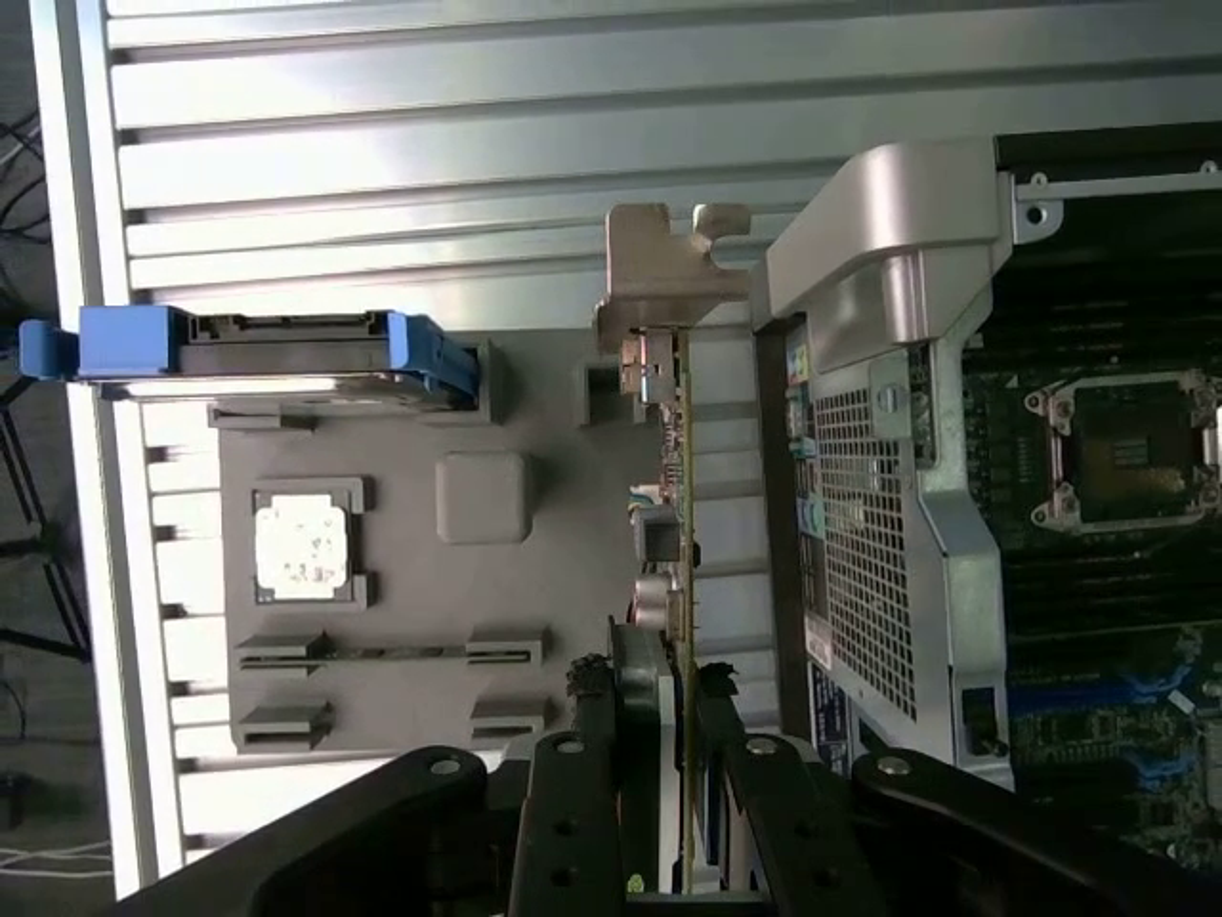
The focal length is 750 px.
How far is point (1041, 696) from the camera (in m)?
0.367
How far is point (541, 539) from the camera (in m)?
0.377
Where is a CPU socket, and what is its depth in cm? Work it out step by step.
Location: (1131, 438)
Edges: (1119, 377), (1129, 530)
Size in the image = √((1129 − 1119)² + (530 − 377)²) = 153 px
Physical size ≈ 7.5 cm
Distance from the camera = focal length × physical size ÷ size in the image = 750 × 7.5 ÷ 153 = 36.8 cm
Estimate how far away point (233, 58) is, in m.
0.377
